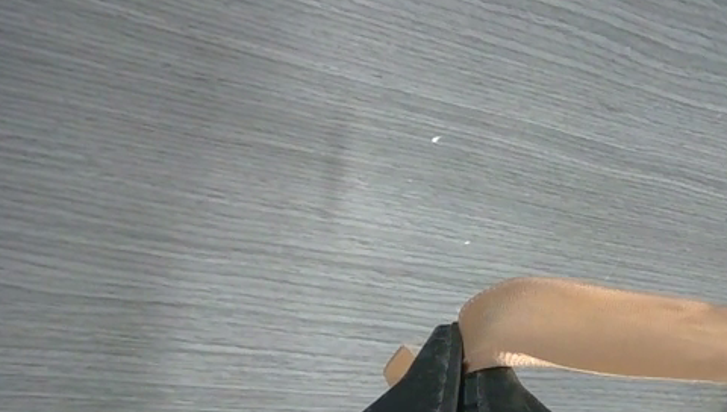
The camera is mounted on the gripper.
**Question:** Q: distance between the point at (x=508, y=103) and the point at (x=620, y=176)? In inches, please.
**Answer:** Around 2.5 in, point to point.

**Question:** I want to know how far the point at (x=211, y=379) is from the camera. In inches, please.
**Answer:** 10.4 in.

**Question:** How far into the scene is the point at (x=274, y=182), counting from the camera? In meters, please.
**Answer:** Roughly 0.248 m from the viewpoint.

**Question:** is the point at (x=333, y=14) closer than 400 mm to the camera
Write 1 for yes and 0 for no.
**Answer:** 1

